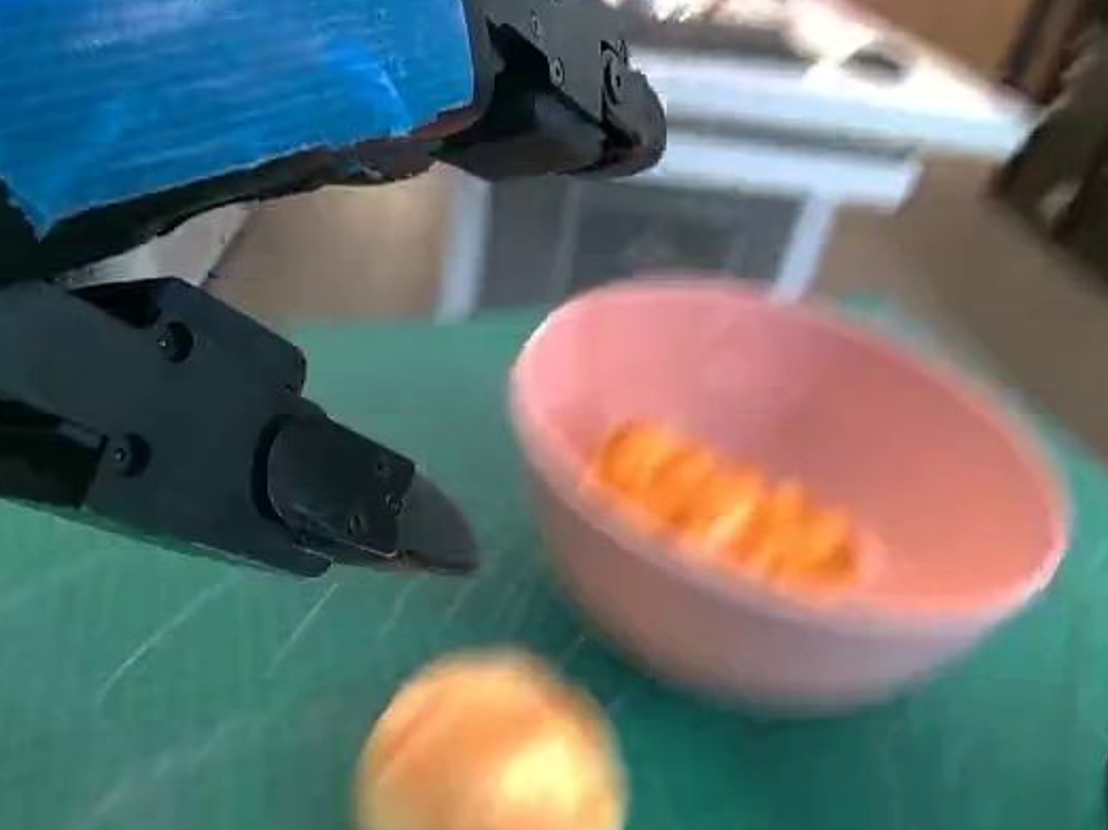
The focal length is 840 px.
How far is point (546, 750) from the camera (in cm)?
22.3
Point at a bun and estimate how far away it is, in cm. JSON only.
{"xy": [493, 763], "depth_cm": 21.6}
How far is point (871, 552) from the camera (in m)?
0.34
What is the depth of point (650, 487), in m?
0.32
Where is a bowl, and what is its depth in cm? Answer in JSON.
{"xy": [879, 442], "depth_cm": 35.2}
